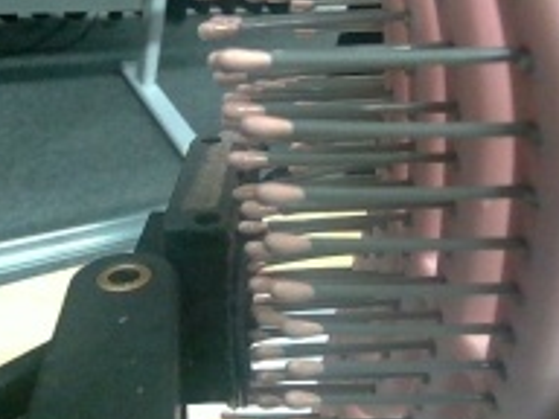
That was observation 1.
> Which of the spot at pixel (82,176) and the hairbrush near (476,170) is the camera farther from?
spot at pixel (82,176)
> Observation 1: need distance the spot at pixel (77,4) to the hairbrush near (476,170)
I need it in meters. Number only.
1.72
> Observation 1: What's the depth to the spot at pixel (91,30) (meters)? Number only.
2.04
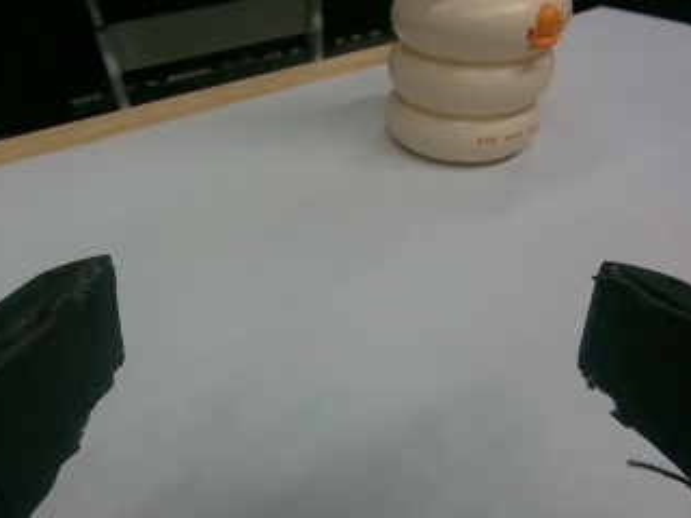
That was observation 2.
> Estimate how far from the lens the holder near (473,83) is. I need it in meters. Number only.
0.27
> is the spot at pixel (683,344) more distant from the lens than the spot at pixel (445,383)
No.
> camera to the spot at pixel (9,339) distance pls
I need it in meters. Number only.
0.06
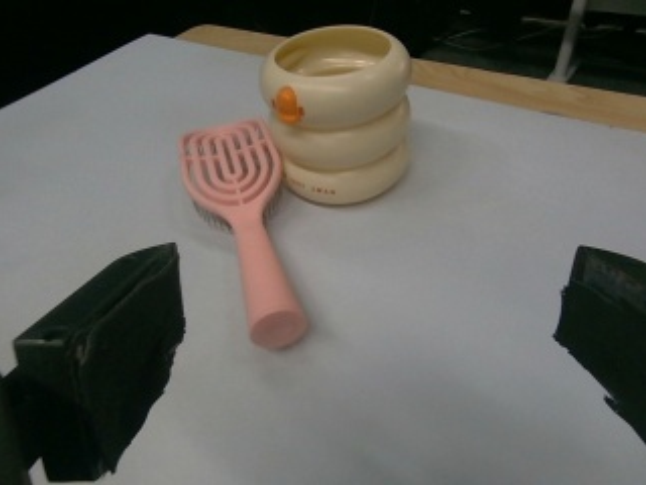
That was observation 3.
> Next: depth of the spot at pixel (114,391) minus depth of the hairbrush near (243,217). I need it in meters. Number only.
-0.23
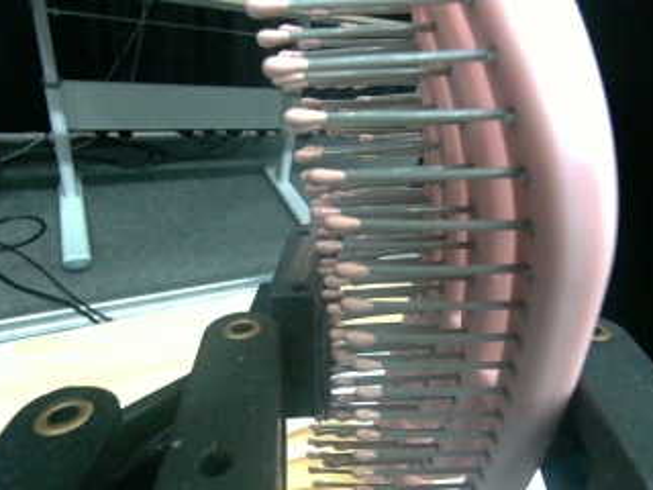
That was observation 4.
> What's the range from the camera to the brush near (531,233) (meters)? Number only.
0.05
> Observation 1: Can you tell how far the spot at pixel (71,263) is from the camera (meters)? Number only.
1.28
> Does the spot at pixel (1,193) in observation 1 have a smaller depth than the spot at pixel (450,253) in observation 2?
No.
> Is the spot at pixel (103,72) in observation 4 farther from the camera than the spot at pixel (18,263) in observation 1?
Yes.
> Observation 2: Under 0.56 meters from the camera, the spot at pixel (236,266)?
Yes.
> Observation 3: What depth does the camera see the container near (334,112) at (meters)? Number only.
0.27
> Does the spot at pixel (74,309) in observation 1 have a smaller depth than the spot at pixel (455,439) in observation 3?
Yes.
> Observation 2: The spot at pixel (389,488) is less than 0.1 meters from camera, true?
No.
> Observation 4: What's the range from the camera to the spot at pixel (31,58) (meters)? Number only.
1.45
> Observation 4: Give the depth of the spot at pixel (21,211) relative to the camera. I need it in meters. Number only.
1.41
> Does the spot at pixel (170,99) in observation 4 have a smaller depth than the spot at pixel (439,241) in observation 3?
No.
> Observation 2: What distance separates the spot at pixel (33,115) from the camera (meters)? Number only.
1.44
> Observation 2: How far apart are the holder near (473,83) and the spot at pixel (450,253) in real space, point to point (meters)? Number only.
0.10
